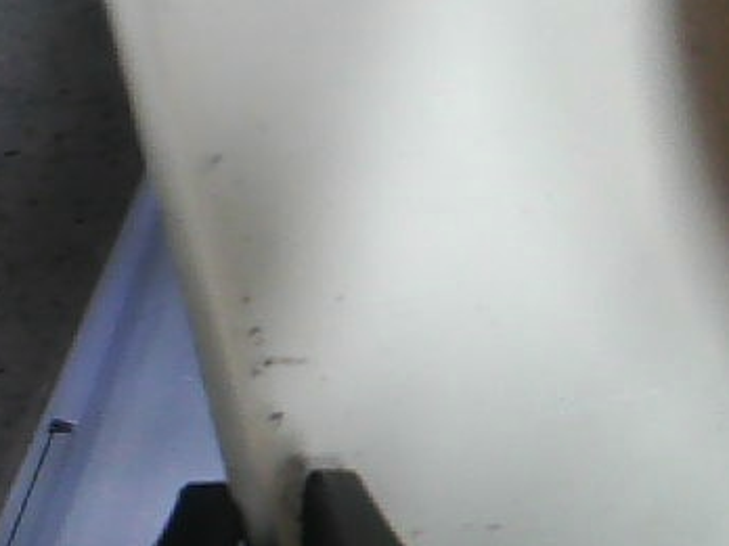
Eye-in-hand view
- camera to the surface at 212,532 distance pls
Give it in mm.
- Roughly 98 mm from the viewpoint.
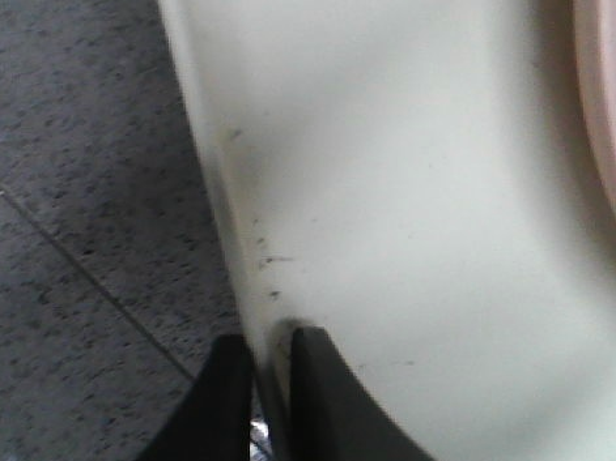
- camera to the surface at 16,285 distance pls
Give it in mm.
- Roughly 236 mm from the viewpoint.
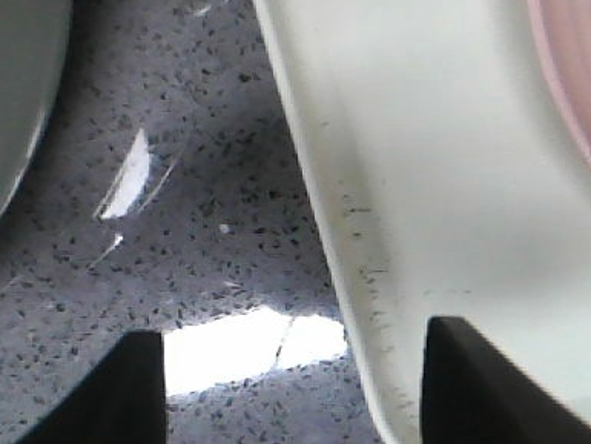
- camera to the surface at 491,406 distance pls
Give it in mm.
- Roughly 89 mm from the viewpoint.
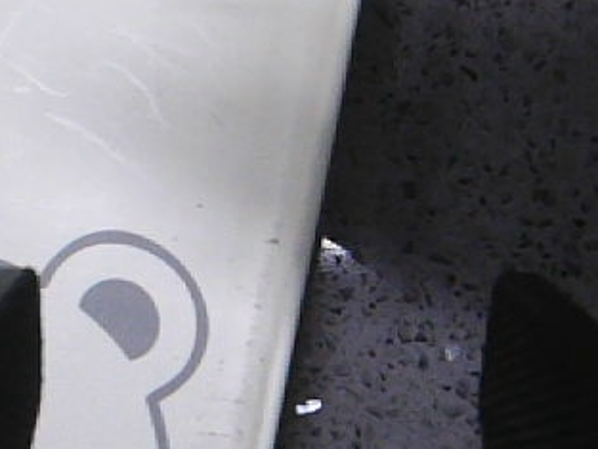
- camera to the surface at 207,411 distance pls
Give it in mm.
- Roughly 189 mm from the viewpoint.
